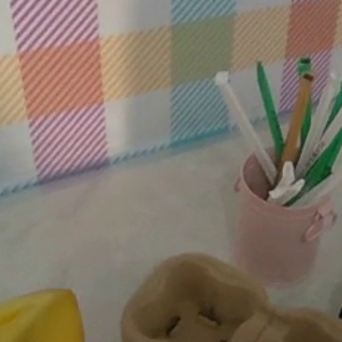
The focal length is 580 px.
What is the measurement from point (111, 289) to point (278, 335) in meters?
0.203

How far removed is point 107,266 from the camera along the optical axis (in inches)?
25.15

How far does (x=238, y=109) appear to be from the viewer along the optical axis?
22.01 inches

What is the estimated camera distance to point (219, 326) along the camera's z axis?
526 millimetres

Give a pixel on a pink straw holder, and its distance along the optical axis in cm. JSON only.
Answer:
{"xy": [280, 224], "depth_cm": 55.4}

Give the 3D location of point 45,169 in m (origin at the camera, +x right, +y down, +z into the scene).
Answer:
(-0.149, -0.004, 0.749)

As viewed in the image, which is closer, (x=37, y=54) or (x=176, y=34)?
(x=37, y=54)

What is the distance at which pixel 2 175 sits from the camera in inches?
28.65

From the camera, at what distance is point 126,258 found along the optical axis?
64.7cm

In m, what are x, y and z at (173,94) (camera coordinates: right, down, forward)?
(0.004, -0.100, 0.760)

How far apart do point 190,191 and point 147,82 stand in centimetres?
14.5

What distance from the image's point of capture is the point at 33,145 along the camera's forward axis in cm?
72.0

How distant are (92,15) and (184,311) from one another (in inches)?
12.90

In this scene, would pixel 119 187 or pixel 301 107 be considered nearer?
pixel 301 107

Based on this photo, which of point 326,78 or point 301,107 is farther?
point 326,78

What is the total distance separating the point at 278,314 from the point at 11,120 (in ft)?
1.230

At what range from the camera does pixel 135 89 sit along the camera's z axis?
0.732m

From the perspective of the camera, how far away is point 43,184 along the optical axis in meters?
0.760
